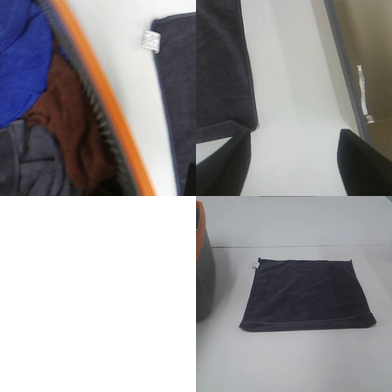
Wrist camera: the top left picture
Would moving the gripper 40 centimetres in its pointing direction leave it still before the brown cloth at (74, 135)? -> No.
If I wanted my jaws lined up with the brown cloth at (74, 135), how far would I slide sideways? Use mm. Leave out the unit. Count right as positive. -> -15
